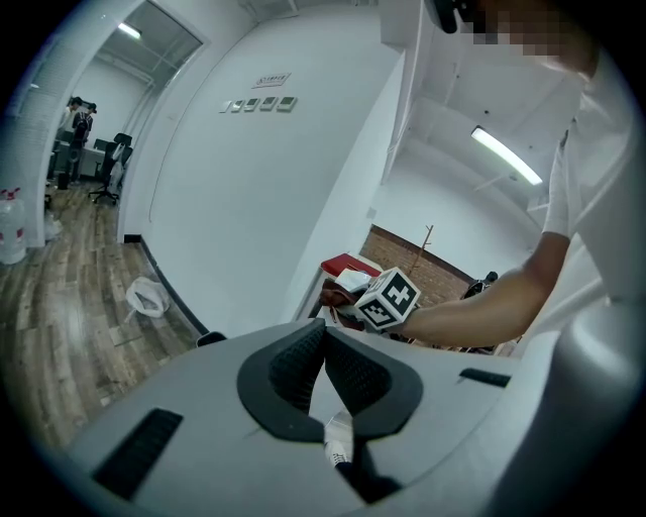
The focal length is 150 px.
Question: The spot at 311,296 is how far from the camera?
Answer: Approx. 105.7 cm.

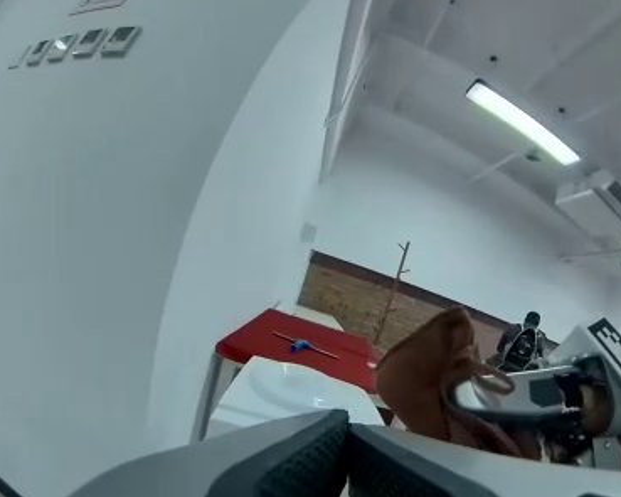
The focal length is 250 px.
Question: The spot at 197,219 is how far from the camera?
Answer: Approx. 47.2 cm.

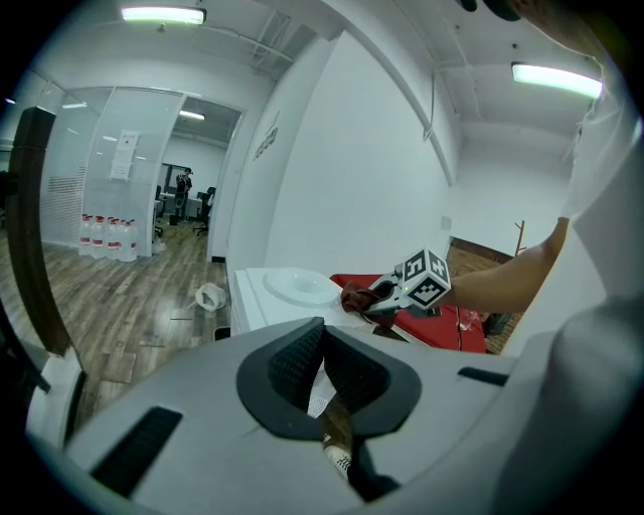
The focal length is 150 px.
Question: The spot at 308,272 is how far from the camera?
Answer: Approx. 44.8 cm.

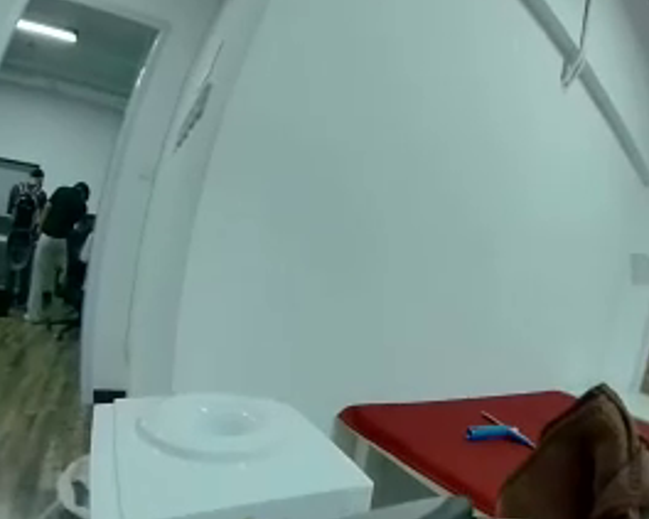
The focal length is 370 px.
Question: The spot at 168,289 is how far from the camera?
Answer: Approx. 88.2 cm.

